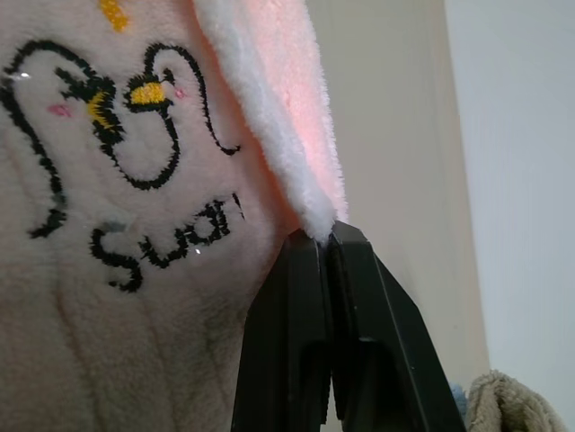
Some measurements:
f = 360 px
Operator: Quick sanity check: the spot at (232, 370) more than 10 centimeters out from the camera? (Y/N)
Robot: N.
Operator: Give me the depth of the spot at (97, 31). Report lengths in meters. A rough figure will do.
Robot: Approximately 0.07 meters.
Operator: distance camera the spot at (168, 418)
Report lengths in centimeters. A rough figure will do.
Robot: Maybe 7 centimeters.
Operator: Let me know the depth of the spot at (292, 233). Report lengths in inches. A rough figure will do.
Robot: Roughly 4 inches.
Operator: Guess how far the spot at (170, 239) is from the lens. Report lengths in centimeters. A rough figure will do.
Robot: Estimated at 7 centimeters.
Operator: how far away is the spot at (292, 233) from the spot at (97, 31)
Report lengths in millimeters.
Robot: Approximately 60 millimeters.
